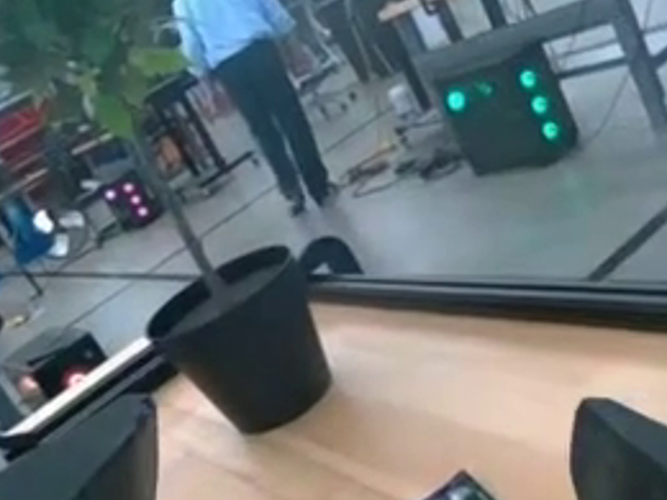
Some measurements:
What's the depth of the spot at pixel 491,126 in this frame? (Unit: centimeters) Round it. 312
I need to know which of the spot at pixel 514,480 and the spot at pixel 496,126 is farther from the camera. spot at pixel 496,126
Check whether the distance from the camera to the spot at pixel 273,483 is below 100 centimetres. yes
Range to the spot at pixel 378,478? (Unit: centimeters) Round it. 47
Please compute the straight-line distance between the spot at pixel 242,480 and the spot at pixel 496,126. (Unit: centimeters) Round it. 272
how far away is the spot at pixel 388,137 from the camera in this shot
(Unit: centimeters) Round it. 402
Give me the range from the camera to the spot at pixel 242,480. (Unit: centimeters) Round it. 54
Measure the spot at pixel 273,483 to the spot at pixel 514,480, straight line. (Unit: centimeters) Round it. 17
